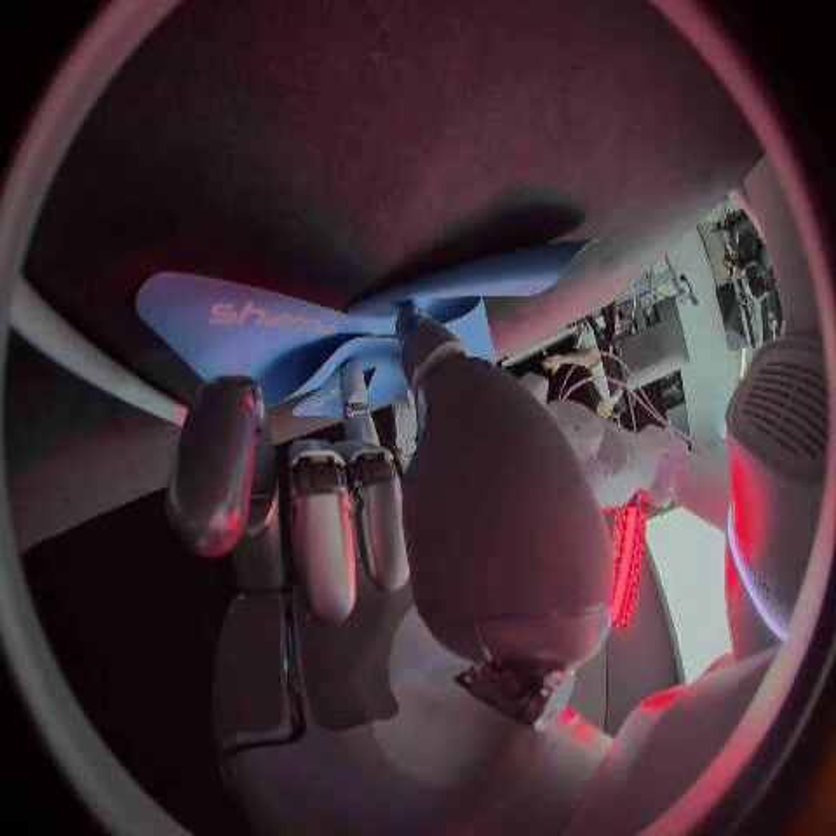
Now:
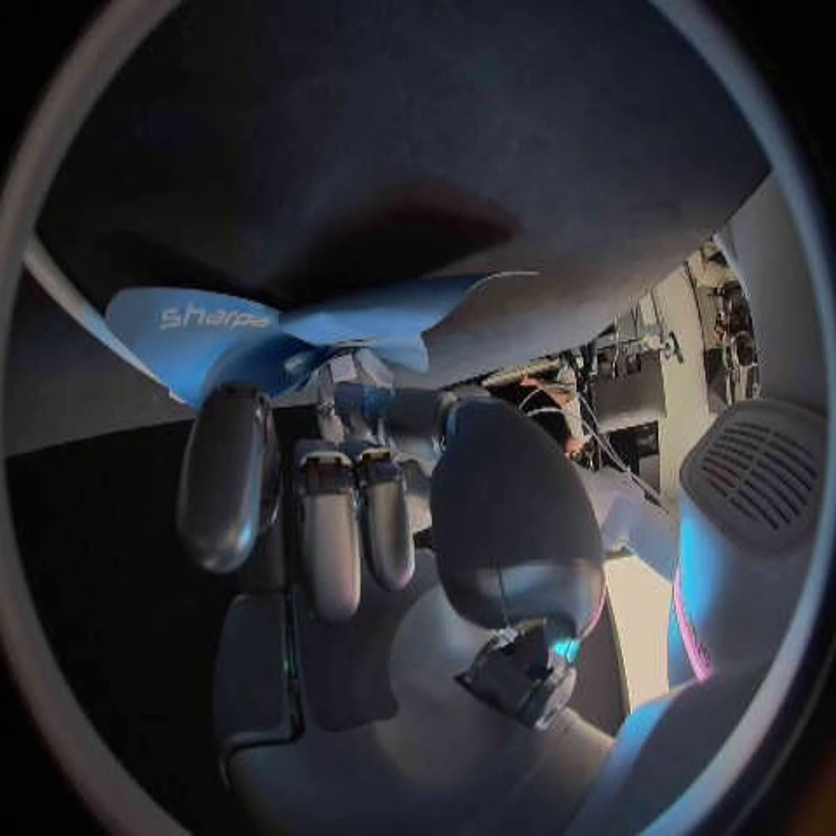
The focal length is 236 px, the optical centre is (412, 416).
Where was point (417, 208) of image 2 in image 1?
[516, 199]
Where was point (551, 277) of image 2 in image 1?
[599, 251]
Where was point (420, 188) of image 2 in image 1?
[525, 179]
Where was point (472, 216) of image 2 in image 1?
[557, 205]
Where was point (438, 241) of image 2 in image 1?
[521, 231]
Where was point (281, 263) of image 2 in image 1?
[365, 270]
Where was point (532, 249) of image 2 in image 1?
[592, 229]
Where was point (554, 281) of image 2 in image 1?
[600, 254]
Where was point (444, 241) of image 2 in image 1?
[527, 231]
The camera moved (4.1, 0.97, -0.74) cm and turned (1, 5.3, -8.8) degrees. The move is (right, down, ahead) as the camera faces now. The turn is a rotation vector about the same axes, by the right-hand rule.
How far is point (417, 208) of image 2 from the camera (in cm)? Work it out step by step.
Match in image 1: (516, 199)
Lens distortion: too large to triangulate
Estimated depth ≈ 8.3 cm
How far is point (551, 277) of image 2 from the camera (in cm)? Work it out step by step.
Match in image 1: (599, 251)
Lens distortion: too large to triangulate
Estimated depth ≈ 16.7 cm
